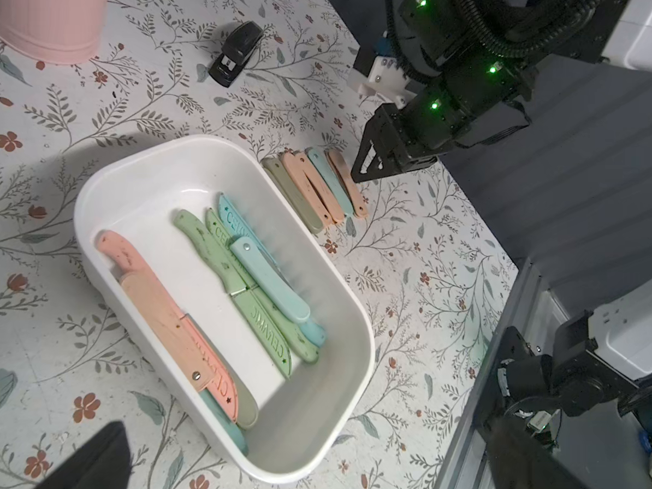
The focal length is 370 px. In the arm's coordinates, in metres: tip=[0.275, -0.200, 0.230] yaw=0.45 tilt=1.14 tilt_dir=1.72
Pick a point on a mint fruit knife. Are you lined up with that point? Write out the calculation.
Mint fruit knife: pixel (211, 252)
Going straight down, the gripper lands at: (132, 468)
Gap right in the image ≈ 0.026 m
Gap up in the image ≈ 0.158 m
Image right, in the arm's axes = (cos(yaw), sin(yaw)) = (cos(0.45), sin(0.45)) = (0.900, 0.435)
Image up, in the arm's axes = (-sin(yaw), cos(yaw)) = (-0.435, 0.900)
Move = gap right × image right + gap up × image up = 0.026 × (0.900, 0.435) + 0.158 × (-0.435, 0.900) = (-0.045, 0.154) m
New position = tip + move = (0.275, -0.200) + (-0.045, 0.154) = (0.230, -0.046) m
Length of the move = √((-0.045)² + 0.154²) = 0.160 m
Lined up (within 0.02 m)? 0.160 ≥ 0.02, so no
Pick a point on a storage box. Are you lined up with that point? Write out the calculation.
Storage box: pixel (131, 199)
Going straight down, the gripper lands at: (132, 468)
Gap right in the image ≈ -0.049 m
Gap up in the image ≈ 0.178 m
Image right, in the arm's axes = (cos(yaw), sin(yaw)) = (cos(0.45), sin(0.45)) = (0.900, 0.435)
Image up, in the arm's axes = (-sin(yaw), cos(yaw)) = (-0.435, 0.900)
Move = gap right × image right + gap up × image up = -0.049 × (0.900, 0.435) + 0.178 × (-0.435, 0.900) = (-0.122, 0.139) m
New position = tip + move = (0.275, -0.200) + (-0.122, 0.139) = (0.153, -0.061) m
Length of the move = √((-0.122)² + 0.139²) = 0.185 m
Lined up (within 0.02 m)? 0.185 ≥ 0.02, so no
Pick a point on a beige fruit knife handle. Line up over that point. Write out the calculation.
Beige fruit knife handle: pixel (335, 156)
Going straight down, the gripper lands at: (132, 468)
Gap right in the image ≈ 0.175 m
Gap up in the image ≈ 0.349 m
Image right, in the arm's axes = (cos(yaw), sin(yaw)) = (cos(0.45), sin(0.45)) = (0.900, 0.435)
Image up, in the arm's axes = (-sin(yaw), cos(yaw)) = (-0.435, 0.900)
Move = gap right × image right + gap up × image up = 0.175 × (0.900, 0.435) + 0.349 × (-0.435, 0.900) = (0.006, 0.390) m
New position = tip + move = (0.275, -0.200) + (0.006, 0.390) = (0.281, 0.190) m
Length of the move = √(0.006² + 0.390²) = 0.390 m
Lined up to begin with (within 0.02 m)? 0.390 ≥ 0.02, so no
